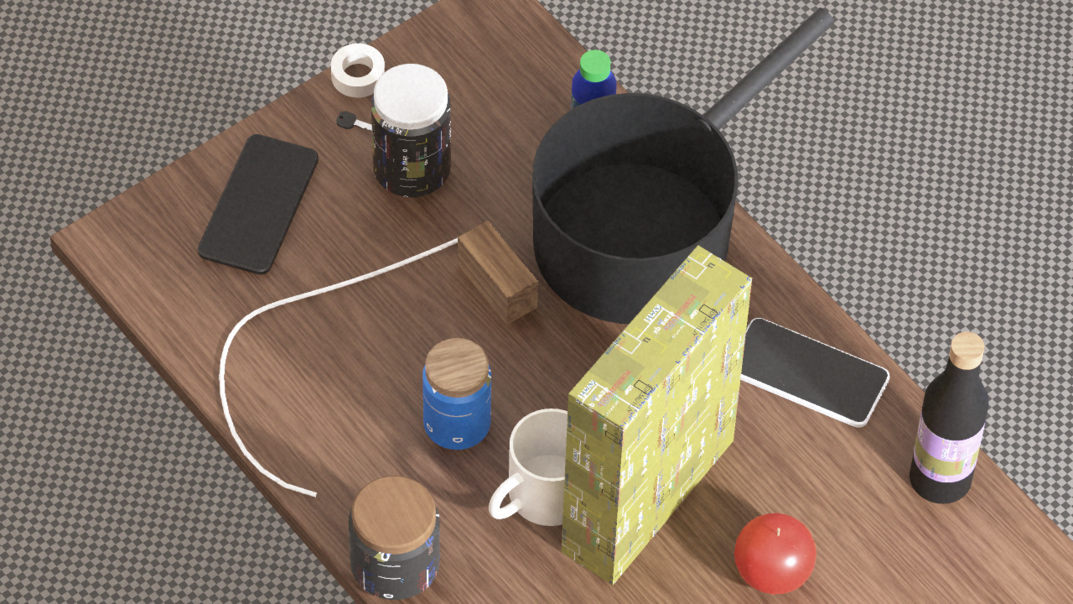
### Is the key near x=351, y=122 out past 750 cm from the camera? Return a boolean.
false

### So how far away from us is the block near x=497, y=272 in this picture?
367 cm

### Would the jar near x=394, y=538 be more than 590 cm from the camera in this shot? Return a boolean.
false

